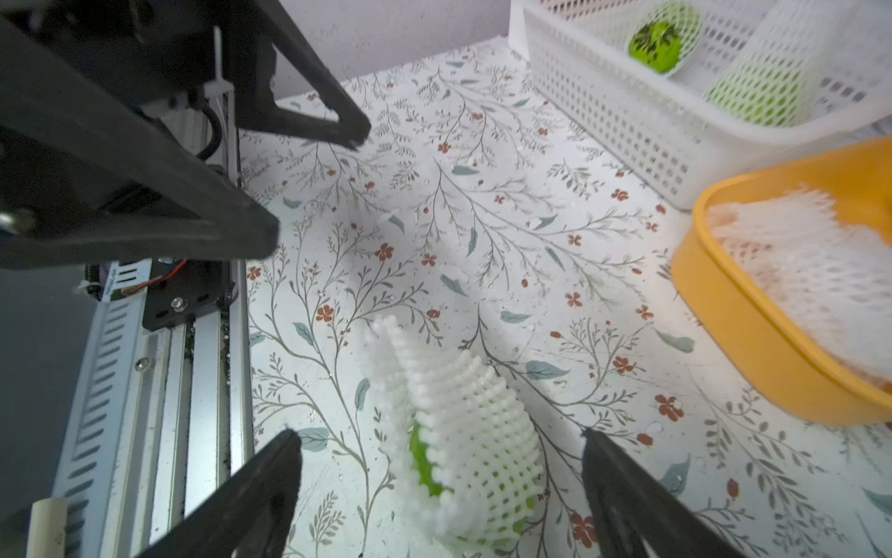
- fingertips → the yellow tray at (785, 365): 22 cm.
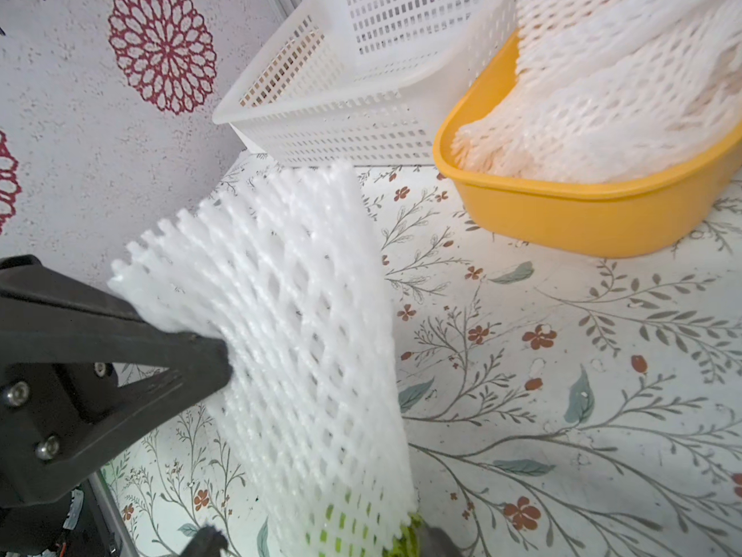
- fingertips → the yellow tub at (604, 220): 21 cm.
